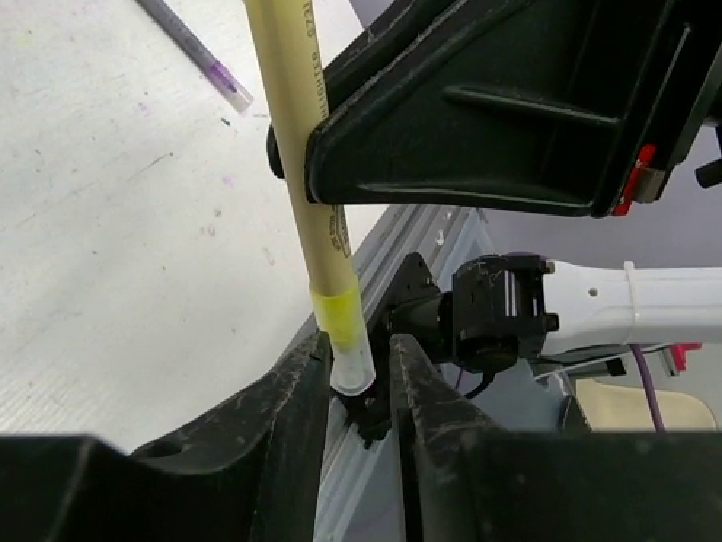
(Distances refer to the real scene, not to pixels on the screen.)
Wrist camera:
distance between pixel (438,260) and pixel (306,284) - 0.236 metres
pixel (306,284) distance from viewpoint - 0.453 metres
range to pixel (12,279) - 0.280 metres
estimated depth of pixel (246,404) - 0.095 metres
Distance (pixel (291,88), pixel (246,404)) - 0.056 metres
depth difference (pixel (622,258) farther than pixel (291,88)) - 0.619 metres
pixel (438,260) observed depth - 0.648 metres
